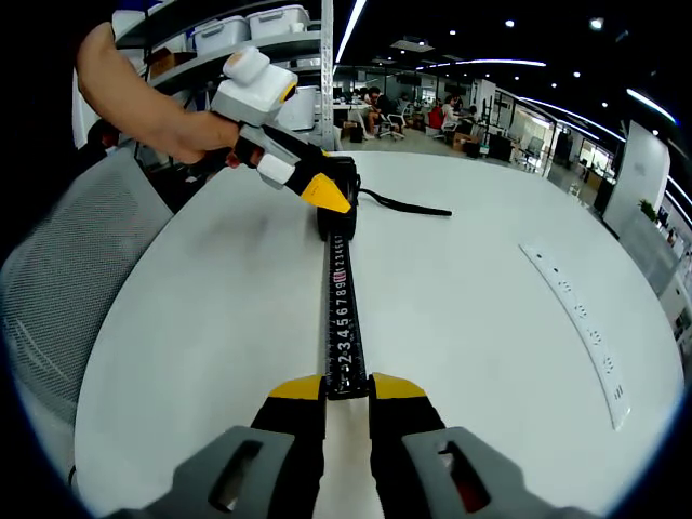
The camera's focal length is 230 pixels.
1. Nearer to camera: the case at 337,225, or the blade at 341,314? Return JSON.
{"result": "blade"}
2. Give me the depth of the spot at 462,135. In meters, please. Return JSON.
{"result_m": 3.64}
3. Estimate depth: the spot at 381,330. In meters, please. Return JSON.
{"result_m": 0.18}
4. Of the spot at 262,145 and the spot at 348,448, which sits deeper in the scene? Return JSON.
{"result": "spot at 262,145"}
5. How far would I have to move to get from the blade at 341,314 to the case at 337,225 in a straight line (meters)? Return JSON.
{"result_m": 0.12}
